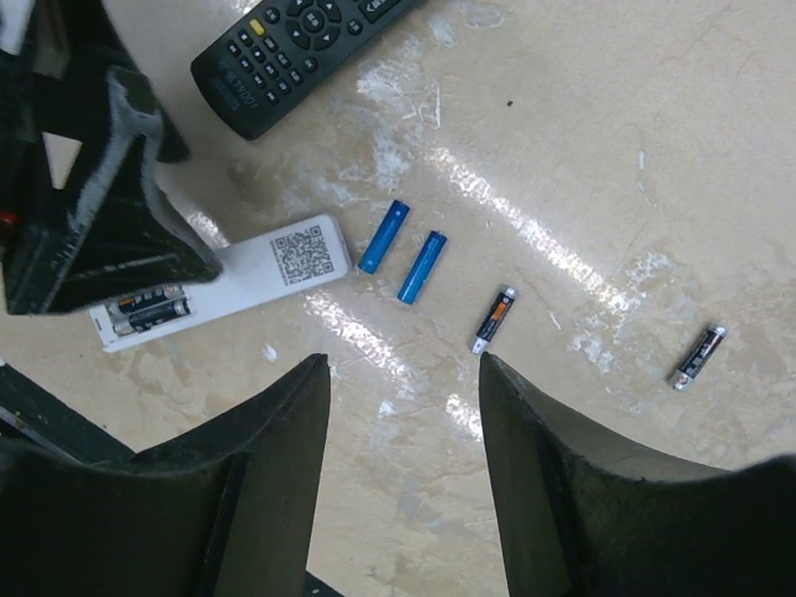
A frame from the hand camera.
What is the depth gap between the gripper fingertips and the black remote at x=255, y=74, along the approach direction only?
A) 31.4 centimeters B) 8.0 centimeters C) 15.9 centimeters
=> C
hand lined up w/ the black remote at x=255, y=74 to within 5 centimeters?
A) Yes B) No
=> B
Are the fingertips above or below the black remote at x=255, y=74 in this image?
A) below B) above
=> A
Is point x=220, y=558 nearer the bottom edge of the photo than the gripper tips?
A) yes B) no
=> A
